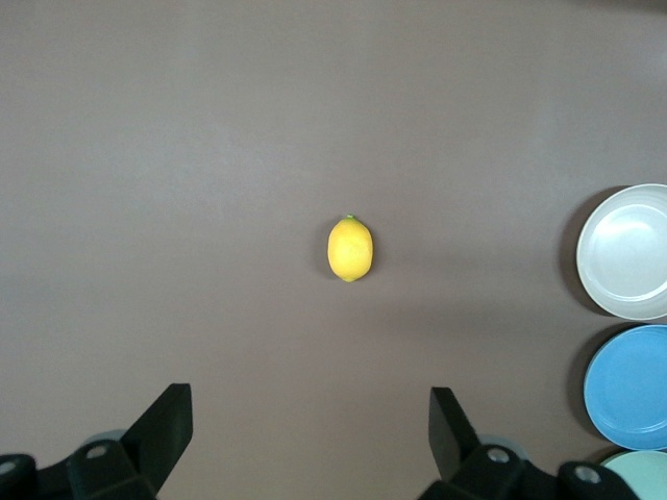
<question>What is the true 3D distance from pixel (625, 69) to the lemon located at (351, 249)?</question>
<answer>approximately 47.4 cm</answer>
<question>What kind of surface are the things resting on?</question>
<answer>A plain greyish-brown flat surface</answer>
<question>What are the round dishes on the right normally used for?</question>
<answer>They are normally used for holding or serving food.</answer>
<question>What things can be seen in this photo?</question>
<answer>A lemon, a white dish, a blue plate, a pale green dish and black gripper fingers are in view.</answer>
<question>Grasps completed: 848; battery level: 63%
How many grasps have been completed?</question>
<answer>848 grasps</answer>
